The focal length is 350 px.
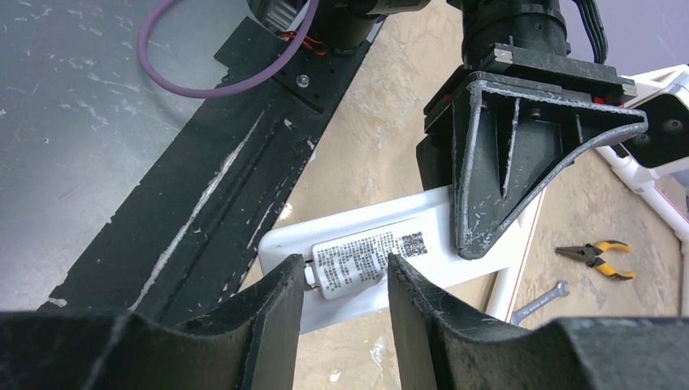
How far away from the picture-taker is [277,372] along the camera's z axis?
87 millimetres

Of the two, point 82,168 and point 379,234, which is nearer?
point 379,234

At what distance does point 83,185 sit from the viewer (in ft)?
0.856

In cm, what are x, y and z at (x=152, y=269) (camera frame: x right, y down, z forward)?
(-15.1, 5.3, 26.7)

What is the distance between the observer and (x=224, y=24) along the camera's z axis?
0.348 metres

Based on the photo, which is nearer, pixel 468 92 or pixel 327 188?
pixel 468 92

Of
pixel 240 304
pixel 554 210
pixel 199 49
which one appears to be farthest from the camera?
pixel 554 210

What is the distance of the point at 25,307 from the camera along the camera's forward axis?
9.04 inches

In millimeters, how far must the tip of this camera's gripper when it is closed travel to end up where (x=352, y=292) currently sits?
18

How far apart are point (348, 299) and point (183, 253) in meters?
0.178

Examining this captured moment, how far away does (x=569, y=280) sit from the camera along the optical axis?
1.563 ft

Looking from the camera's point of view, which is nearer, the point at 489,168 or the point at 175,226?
the point at 489,168

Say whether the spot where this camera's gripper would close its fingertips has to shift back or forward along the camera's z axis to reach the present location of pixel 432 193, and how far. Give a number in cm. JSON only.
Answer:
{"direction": "forward", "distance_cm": 2.6}

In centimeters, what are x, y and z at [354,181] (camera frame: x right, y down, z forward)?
(0.4, -1.9, 36.8)

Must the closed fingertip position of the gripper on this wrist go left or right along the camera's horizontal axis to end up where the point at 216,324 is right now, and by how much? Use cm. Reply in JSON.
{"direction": "left", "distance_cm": 2.5}

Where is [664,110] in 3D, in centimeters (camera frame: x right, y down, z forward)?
(17.7, -5.0, 19.7)

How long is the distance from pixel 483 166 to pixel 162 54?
297 millimetres

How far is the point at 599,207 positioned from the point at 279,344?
0.622 meters

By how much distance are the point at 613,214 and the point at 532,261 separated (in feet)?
0.751

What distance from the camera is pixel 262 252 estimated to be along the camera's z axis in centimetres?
15.9

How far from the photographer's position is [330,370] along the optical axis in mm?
306

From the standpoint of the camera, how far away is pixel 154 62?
0.309 m

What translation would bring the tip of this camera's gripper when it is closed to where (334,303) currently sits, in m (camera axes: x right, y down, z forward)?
(-0.005, 0.021, 0.011)

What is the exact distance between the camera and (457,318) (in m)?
0.077

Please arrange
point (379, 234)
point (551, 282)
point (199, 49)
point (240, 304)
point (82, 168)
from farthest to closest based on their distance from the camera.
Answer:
point (551, 282) > point (199, 49) > point (82, 168) > point (379, 234) > point (240, 304)

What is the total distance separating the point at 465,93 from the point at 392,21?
34.0cm

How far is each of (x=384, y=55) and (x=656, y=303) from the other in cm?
57.6
